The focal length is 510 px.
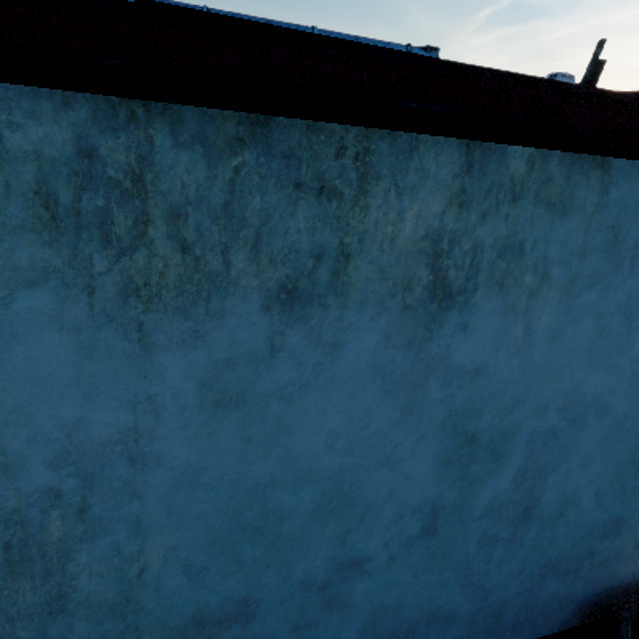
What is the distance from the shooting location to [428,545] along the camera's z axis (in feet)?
9.62

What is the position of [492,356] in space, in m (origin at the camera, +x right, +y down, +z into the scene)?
(0.84, 0.17, 2.56)

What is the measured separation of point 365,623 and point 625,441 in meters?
1.87

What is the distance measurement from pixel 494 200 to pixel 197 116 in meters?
1.29

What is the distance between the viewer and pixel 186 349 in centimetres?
195

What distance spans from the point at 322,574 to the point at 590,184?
7.53ft

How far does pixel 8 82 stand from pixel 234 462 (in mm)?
1628

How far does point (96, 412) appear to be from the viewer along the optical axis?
6.30 feet

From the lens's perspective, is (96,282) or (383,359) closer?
(96,282)

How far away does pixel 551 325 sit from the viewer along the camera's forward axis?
2623 mm

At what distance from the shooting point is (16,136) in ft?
4.85

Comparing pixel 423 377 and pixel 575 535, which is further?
pixel 575 535

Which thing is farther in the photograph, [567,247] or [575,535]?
[575,535]

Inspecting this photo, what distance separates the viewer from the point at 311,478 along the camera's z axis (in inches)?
95.8

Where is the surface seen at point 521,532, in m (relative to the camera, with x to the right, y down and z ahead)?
(1.19, 1.25, 3.20)

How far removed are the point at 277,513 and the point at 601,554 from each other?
2475mm

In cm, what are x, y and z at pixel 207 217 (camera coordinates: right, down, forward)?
(-40, -37, 178)

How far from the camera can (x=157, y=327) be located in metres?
1.88

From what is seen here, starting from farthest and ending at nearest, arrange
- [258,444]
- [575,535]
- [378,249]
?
1. [575,535]
2. [258,444]
3. [378,249]

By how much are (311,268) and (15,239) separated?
103 cm

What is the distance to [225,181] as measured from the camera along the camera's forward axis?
1756mm

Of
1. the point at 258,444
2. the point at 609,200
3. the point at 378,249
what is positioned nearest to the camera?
the point at 378,249

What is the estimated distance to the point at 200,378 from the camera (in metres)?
2.03
